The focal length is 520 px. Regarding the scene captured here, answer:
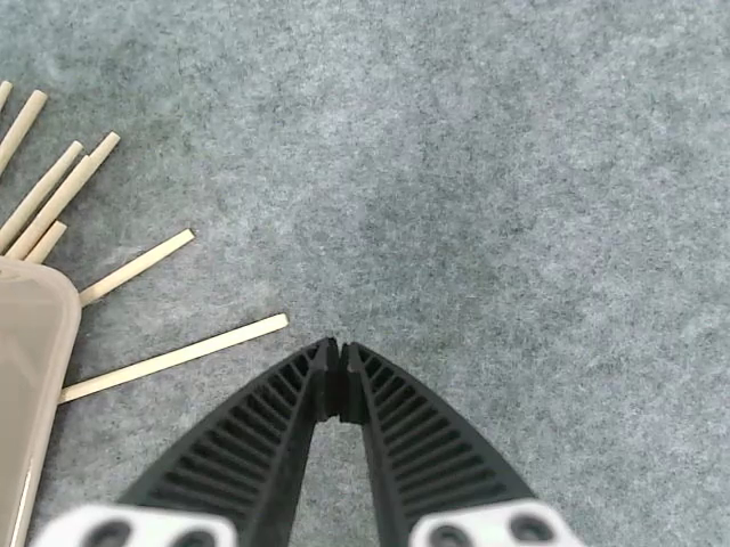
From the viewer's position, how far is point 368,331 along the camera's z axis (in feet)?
0.647

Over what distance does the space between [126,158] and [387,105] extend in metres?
0.110

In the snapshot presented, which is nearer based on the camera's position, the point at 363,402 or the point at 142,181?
the point at 363,402

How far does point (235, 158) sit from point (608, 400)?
16.9 centimetres

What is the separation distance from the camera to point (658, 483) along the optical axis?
180 millimetres

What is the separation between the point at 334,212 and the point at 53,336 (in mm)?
117

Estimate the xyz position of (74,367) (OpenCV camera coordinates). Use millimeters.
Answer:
(-113, 39, 206)

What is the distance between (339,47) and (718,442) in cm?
20.4

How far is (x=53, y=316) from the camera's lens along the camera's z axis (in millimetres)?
199

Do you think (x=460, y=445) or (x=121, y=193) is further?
(x=121, y=193)

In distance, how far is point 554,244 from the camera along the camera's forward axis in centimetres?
19.6

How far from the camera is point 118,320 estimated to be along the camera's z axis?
0.206 m

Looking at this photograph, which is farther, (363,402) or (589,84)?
(589,84)

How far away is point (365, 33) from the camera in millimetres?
214

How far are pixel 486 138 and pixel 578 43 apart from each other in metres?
0.052

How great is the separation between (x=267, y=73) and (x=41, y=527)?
20.0cm

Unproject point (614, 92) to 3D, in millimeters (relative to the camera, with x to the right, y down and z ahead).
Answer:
(98, -68, 201)

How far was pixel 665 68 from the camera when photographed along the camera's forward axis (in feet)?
0.656

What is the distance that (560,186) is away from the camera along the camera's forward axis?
0.198m

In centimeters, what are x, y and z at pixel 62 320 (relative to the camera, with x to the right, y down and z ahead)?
(-11.4, 2.0, 19.9)

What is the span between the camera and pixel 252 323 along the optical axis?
0.662ft
